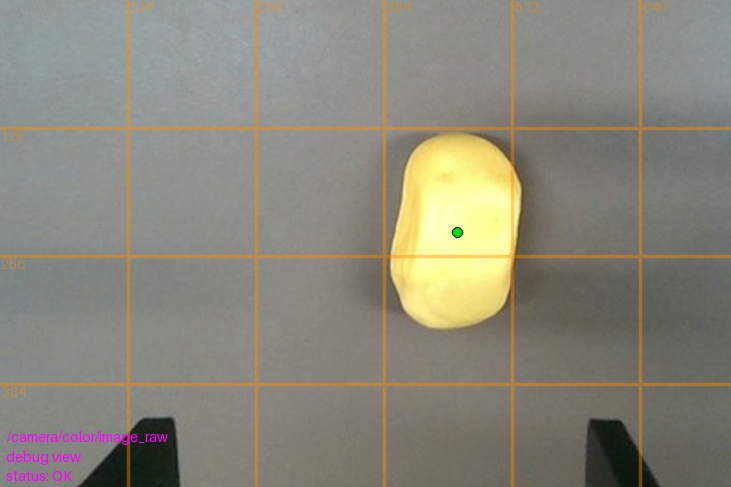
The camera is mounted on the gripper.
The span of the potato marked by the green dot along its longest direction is 89 mm.
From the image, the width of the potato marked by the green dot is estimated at 56 mm.
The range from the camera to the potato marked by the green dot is 303 mm.
